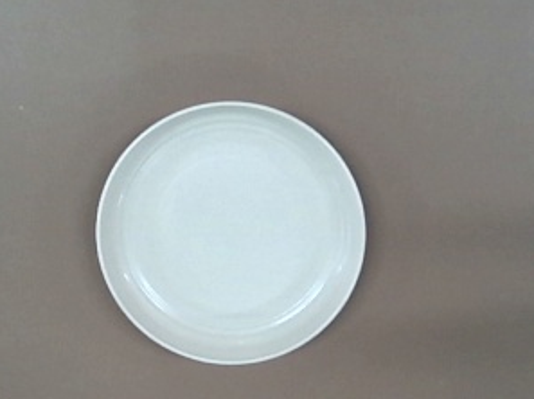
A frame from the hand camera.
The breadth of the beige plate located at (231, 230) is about 20.0 centimetres.
